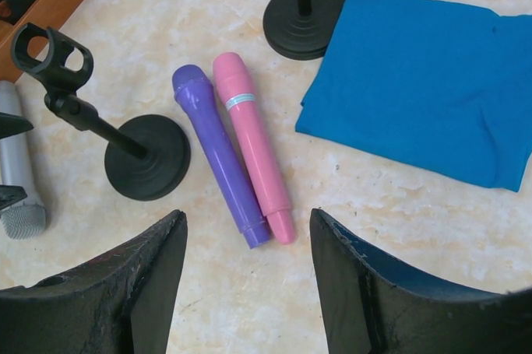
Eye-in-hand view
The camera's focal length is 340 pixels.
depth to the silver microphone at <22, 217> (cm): 39.7
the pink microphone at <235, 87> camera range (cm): 39.2
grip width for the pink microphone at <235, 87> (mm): 33
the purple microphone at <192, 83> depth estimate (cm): 39.6
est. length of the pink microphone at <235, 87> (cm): 23.3
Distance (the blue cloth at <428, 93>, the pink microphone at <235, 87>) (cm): 21.8
